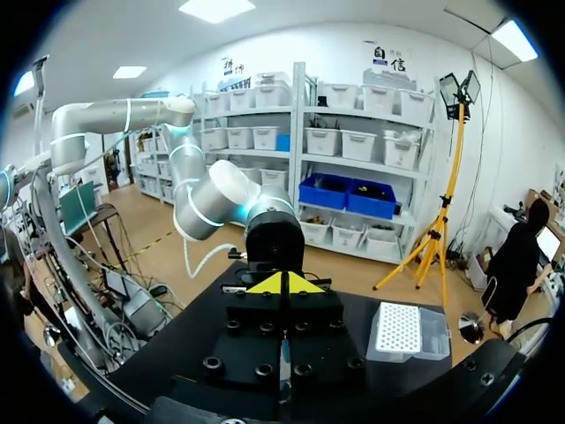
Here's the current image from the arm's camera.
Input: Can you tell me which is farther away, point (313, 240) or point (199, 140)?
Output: point (199, 140)
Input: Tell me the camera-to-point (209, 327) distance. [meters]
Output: 0.34
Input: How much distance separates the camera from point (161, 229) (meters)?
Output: 2.10
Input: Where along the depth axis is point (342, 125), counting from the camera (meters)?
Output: 1.70
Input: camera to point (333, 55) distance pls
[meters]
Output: 1.51
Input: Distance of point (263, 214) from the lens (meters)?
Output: 0.22
